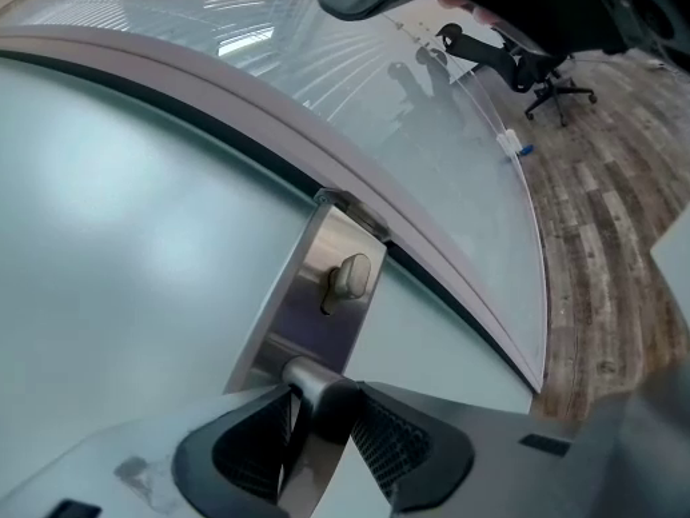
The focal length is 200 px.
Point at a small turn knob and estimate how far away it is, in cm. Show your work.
Location: (349, 275)
Opposite edges: (330, 279), (366, 290)
Apparent size = sqrt((366 - 330)^2 + (290 - 279)^2) = 38 px
Physical size ≈ 2.3 cm
Distance from the camera = focal length * physical size / apparent size = 200 * 2.3 / 38 = 12.1 cm
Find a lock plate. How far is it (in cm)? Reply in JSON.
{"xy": [307, 305], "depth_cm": 12.1}
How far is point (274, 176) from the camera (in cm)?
18.3
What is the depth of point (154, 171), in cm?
13.9
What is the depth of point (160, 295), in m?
0.139
